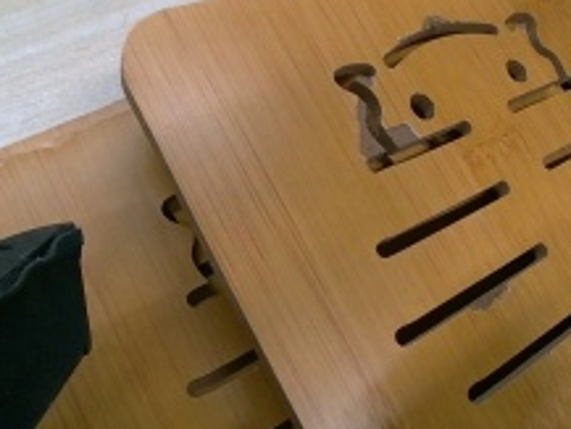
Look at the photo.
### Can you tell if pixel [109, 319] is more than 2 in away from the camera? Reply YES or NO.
YES

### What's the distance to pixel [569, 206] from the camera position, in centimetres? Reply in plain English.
From where the picture was taken, pixel [569, 206] is about 12.4 cm away.

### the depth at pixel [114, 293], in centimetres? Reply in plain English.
The range from the camera to pixel [114, 293] is 11.5 cm.

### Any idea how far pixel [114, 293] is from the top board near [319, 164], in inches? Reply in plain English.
The vector from pixel [114, 293] to the top board near [319, 164] has a length of 1.9 in.

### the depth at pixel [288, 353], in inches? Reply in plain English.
The estimated depth of pixel [288, 353] from the camera is 3.7 in.

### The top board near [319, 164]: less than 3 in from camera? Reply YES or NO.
NO

